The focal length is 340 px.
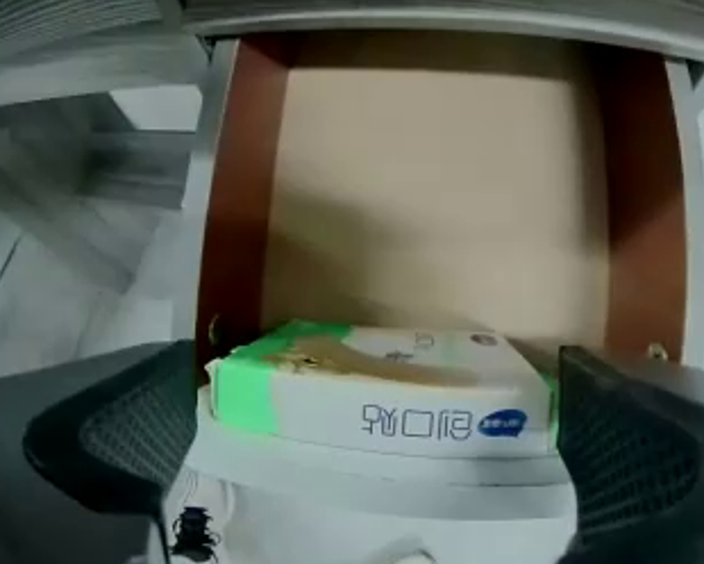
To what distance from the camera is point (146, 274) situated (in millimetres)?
596

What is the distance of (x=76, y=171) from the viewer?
56.8 cm

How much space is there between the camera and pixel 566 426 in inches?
3.21

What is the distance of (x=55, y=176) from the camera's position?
0.545 meters

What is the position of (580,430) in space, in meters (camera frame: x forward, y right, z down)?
(0.075, 0.054, 0.039)

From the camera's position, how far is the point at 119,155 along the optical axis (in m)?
0.571

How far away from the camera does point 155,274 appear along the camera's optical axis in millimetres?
596

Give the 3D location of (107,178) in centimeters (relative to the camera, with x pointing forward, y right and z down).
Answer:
(57.6, -48.5, -17.6)

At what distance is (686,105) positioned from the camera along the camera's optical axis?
9.9 centimetres

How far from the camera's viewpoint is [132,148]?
56.7 centimetres

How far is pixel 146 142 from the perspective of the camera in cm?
56.4
